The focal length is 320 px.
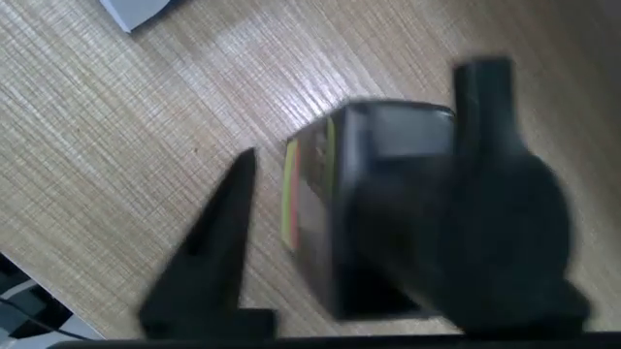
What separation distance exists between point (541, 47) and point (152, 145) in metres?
0.230

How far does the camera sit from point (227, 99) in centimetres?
15.3

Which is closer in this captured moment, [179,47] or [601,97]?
[179,47]

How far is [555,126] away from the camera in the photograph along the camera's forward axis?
0.194 metres

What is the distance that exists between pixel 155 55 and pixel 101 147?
4.9 cm

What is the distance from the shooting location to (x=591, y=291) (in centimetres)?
19.8

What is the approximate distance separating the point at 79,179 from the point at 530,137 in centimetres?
24.3

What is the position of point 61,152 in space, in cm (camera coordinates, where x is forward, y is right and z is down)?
(13.9, -10.8, -0.8)

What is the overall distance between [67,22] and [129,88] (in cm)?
3.8

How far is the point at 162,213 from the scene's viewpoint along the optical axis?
0.482 feet

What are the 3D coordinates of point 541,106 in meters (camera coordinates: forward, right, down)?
(0.192, 0.144, -0.040)

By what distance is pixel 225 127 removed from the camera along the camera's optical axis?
153 mm

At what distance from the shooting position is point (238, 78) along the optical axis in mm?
154

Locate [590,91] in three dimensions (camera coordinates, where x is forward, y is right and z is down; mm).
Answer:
(200, 181, -51)

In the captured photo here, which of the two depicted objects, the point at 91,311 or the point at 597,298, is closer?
the point at 91,311

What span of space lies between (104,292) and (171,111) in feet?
0.289

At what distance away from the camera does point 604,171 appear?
0.661 feet

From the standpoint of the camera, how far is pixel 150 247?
0.146 meters

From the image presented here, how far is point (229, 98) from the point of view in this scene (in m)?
0.154

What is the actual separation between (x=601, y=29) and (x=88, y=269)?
1.065ft

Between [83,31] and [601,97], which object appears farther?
[601,97]
